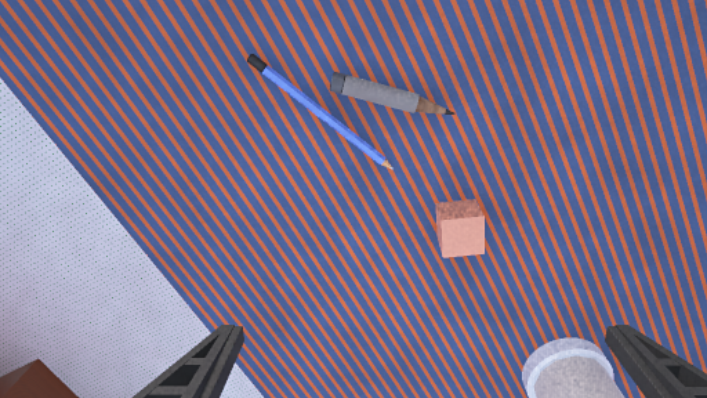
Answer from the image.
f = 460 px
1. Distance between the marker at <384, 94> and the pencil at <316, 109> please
Roughly 5.7 centimetres.
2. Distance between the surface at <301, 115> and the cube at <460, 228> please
Roughly 16.3 centimetres.
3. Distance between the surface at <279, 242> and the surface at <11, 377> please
Roughly 131.2 centimetres.
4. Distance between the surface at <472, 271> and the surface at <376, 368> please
Roughly 15.1 centimetres.
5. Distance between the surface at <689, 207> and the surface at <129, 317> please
Roughly 130.6 centimetres.
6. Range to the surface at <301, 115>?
Roughly 38.6 centimetres.
